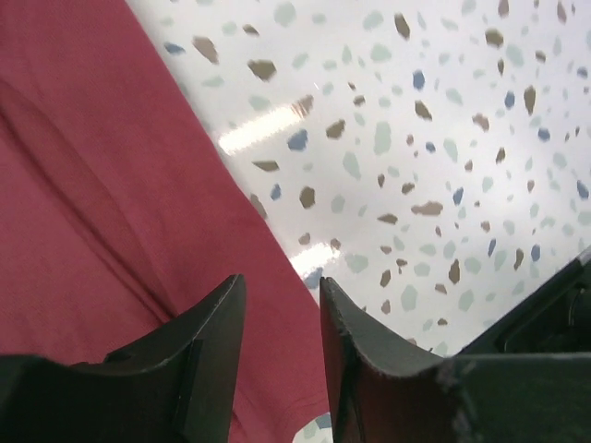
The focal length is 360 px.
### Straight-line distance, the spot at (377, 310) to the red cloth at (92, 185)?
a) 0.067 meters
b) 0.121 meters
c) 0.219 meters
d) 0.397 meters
c)

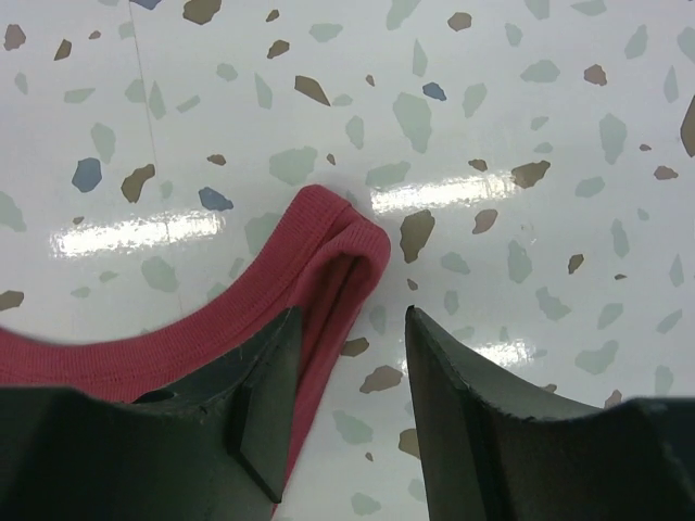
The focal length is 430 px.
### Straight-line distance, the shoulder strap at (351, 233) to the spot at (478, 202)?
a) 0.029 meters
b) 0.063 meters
b)

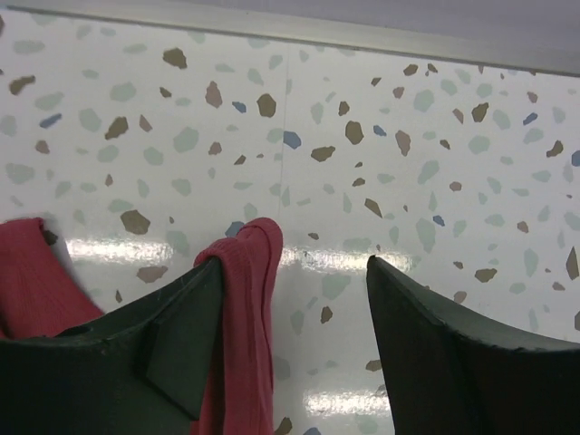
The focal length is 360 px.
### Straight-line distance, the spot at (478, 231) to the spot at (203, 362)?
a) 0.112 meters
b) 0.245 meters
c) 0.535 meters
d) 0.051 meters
b)

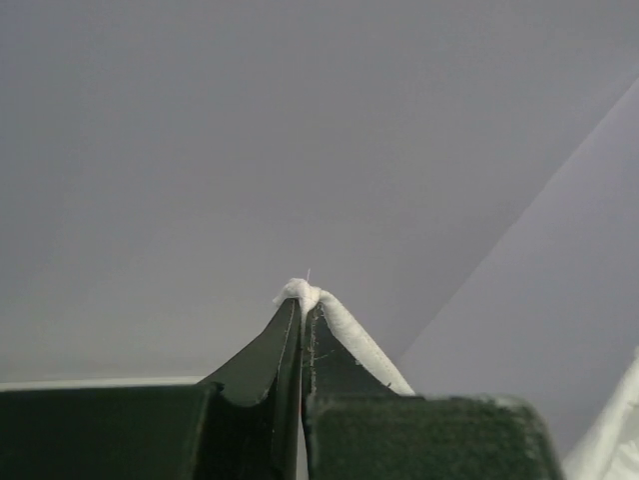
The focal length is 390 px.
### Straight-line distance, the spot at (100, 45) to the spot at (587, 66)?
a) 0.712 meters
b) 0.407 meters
a)

